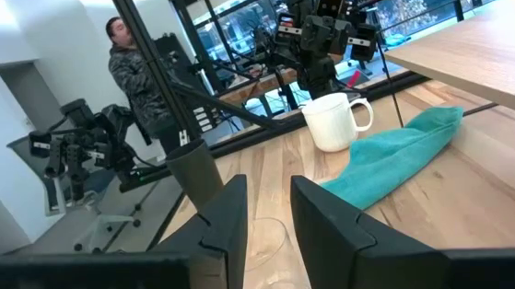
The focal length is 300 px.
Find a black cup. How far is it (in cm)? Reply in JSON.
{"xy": [190, 161], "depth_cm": 47.9}
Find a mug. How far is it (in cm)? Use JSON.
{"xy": [327, 112], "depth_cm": 52.8}
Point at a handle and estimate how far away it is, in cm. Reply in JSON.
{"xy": [360, 100], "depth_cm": 66.9}
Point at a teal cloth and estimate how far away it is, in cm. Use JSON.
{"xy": [391, 155], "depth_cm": 44.6}
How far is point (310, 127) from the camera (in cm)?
56.6
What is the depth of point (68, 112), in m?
0.814
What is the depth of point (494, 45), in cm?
28.9
